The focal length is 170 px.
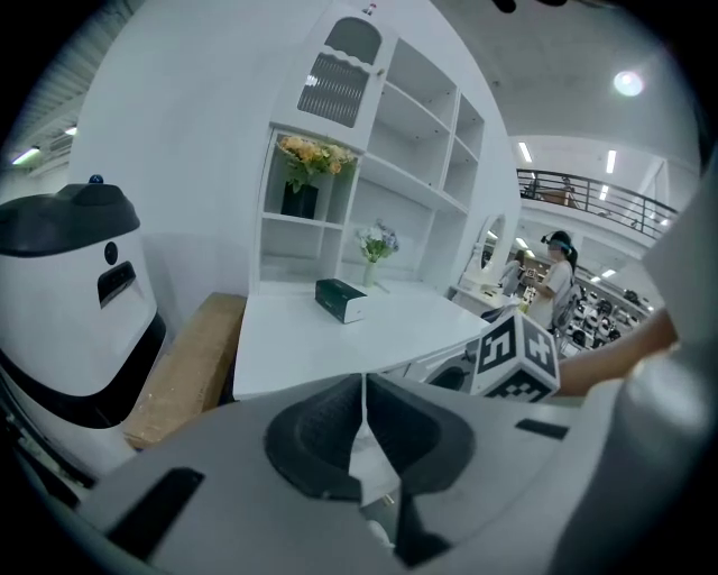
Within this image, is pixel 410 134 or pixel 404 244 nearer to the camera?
pixel 410 134

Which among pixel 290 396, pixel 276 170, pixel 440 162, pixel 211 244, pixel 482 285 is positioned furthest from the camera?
pixel 482 285

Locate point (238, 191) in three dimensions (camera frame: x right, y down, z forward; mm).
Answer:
(-481, -383, 531)

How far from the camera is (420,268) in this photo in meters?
1.13

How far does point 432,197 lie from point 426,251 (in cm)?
40.6

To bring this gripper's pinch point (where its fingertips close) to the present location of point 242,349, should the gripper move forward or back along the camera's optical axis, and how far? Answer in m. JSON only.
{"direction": "forward", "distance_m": 0.180}

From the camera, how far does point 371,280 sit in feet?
2.69

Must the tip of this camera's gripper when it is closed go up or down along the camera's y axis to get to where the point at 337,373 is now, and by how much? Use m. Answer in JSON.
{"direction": "down", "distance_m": 0.108}

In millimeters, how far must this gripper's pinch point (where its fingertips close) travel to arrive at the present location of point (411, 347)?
359

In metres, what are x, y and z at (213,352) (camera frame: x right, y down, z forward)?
(-0.376, 0.165, 0.340)

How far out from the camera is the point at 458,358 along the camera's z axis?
0.714 feet

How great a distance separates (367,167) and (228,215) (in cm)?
58.9

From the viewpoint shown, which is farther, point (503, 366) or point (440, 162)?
point (440, 162)

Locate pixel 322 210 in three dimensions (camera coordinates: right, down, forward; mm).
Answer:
(-162, -336, 685)

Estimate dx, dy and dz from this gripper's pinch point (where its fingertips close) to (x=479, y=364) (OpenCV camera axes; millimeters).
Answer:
(118, 27, 38)

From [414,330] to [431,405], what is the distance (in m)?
0.48

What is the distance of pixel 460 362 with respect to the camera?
0.21 metres

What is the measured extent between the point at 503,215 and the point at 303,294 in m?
2.02

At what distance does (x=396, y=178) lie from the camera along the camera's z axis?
625 mm

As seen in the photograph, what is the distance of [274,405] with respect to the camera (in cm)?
6.0

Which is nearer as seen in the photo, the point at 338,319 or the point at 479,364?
the point at 479,364

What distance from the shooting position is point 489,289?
1.52 meters

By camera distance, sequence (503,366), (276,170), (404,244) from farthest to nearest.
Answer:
(404,244) → (276,170) → (503,366)

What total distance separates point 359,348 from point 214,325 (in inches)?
17.85

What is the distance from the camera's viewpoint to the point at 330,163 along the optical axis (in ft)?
1.38

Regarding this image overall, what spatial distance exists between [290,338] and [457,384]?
337 mm

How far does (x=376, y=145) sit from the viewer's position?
68.1cm
